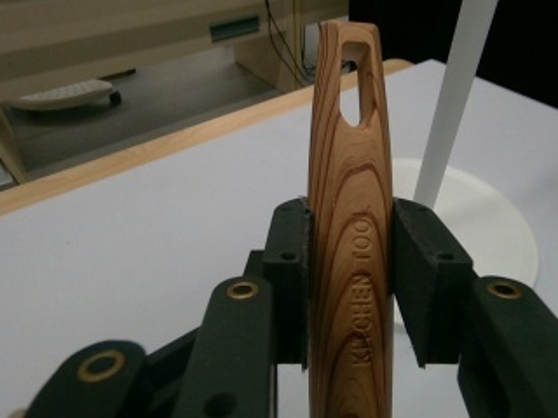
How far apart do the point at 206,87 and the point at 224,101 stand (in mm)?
189

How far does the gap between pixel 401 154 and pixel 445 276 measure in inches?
15.21

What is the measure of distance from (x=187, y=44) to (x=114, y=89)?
24.29 inches

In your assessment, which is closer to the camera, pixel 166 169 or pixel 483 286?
pixel 483 286

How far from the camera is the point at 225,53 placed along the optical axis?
2.432m

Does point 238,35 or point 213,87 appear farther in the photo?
point 213,87

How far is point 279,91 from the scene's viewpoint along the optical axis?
2.038 metres

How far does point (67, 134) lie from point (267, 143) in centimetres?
166.6

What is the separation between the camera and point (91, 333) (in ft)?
0.954

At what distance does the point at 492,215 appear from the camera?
34.3 centimetres

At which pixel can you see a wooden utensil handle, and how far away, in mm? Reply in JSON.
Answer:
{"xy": [347, 201], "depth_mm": 94}

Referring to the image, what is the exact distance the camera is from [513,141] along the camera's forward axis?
440 mm

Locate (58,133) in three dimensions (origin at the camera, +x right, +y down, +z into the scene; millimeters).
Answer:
(-1007, -349, 1819)

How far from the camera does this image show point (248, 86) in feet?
6.880

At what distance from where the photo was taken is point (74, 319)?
0.301 m

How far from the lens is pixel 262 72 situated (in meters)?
2.106

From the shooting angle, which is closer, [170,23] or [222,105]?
[170,23]

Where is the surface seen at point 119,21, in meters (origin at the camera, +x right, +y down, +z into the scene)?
(-0.550, -0.651, 1.355)
